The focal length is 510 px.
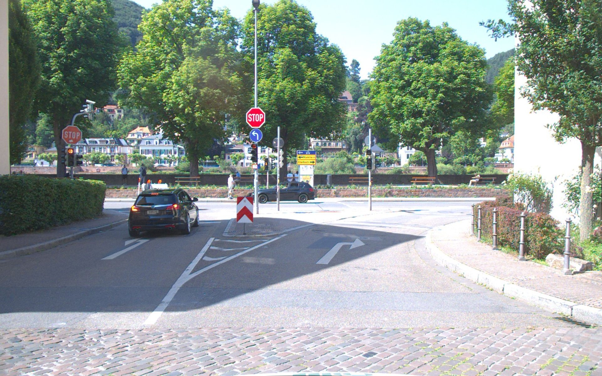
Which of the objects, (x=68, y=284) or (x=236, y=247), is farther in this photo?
(x=236, y=247)

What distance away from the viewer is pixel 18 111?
24.2 meters

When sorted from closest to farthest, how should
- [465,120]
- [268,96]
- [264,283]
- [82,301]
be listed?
[82,301], [264,283], [268,96], [465,120]

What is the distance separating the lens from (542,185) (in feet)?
52.0

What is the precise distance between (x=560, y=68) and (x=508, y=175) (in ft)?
16.6

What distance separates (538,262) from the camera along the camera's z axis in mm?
9415

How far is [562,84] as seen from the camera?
35.2 ft

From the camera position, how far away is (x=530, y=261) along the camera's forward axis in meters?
9.41

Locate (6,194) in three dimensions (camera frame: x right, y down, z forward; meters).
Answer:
(-8.78, 0.27, 14.85)

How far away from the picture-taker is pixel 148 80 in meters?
39.0

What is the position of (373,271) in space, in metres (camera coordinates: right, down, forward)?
(1.26, 1.55, 9.52)

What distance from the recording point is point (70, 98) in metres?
39.1

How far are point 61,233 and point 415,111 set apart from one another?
3621 centimetres

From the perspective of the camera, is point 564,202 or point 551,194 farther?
point 551,194

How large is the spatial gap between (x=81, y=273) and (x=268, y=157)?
28.1 meters

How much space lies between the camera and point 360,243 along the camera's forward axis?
13648mm

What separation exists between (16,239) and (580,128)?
1426 cm

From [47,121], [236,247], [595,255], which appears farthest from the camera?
[47,121]

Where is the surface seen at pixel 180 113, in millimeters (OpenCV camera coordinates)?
(-9824, -5334, 39692)

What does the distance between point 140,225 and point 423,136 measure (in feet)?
109

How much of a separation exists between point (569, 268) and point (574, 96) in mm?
4324

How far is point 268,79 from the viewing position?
4150 cm

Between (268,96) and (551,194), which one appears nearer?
(551,194)
